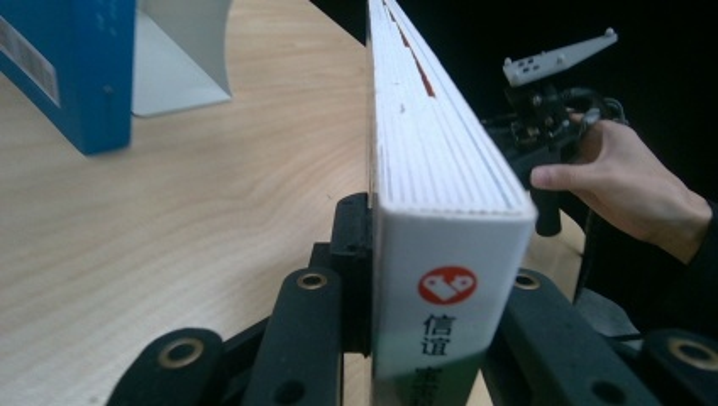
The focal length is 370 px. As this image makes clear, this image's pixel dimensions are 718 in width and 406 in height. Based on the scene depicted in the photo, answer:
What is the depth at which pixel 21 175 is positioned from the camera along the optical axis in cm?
19.8

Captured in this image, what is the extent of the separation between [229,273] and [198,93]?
169 mm

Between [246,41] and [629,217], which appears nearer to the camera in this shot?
[629,217]

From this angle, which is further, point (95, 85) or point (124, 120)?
point (124, 120)

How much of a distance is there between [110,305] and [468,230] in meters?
0.193

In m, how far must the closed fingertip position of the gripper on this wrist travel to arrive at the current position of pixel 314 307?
0.052

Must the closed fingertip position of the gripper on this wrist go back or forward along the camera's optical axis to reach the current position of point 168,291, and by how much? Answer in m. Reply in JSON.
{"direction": "forward", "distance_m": 0.080}

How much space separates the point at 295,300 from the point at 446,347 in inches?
1.10

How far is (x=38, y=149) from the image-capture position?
0.212m

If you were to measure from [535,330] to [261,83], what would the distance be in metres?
0.353

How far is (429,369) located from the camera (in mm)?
65

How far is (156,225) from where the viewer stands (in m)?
0.215

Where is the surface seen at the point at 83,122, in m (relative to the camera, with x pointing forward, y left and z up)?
(0.206, 0.156, 0.045)

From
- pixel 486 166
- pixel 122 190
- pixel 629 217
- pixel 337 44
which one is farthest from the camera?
pixel 337 44

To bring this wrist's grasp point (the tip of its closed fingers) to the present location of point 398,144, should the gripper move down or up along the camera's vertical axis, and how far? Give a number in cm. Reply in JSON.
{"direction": "up", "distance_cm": 1.7}

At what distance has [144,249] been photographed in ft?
0.663

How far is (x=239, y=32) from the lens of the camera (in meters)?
0.404

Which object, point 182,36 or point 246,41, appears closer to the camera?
point 182,36

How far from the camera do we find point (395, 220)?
4.6cm

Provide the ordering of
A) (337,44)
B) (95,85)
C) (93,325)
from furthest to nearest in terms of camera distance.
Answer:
(337,44), (95,85), (93,325)

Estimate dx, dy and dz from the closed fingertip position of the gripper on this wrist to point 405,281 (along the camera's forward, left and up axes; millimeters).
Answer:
(-61, 3, -4)

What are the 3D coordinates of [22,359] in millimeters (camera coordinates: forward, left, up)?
(150, 139, -64)

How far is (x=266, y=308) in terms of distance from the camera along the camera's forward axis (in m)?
0.212

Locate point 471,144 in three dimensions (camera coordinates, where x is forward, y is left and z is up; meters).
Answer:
(0.060, -0.018, 0.010)

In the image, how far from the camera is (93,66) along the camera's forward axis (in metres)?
0.187

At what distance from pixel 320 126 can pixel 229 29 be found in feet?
0.529

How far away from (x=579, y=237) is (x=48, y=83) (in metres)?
0.521
